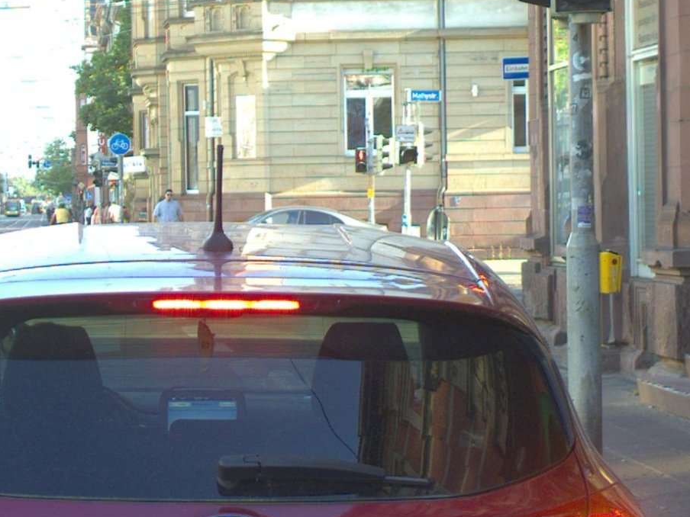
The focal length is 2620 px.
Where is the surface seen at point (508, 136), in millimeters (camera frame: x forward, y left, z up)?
(62647, -3901, 2908)

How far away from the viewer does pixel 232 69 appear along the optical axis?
68.0m

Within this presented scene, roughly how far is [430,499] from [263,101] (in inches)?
2336

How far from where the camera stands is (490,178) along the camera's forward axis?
6270cm

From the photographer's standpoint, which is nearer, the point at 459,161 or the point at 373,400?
the point at 373,400

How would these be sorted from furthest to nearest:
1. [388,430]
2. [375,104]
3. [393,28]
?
[375,104] > [393,28] > [388,430]

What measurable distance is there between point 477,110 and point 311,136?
13.1ft

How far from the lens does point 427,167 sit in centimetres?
6289

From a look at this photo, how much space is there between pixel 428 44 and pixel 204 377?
5880 cm

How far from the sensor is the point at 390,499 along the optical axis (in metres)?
4.29

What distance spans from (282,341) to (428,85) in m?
58.4

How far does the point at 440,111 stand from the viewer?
62833 millimetres

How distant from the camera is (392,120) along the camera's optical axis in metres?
63.0

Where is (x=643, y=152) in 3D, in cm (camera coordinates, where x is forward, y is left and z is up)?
(2001, -226, 81)

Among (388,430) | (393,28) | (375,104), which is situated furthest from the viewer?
(375,104)

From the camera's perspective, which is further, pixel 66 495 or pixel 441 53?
pixel 441 53

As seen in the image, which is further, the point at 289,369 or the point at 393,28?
the point at 393,28

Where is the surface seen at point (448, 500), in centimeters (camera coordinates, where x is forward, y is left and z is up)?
(435, -17, -40)

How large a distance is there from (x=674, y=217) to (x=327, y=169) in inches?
1763

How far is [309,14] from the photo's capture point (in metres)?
62.7

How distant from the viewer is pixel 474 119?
206 ft

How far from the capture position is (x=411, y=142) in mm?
61716

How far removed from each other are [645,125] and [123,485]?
52.5 ft
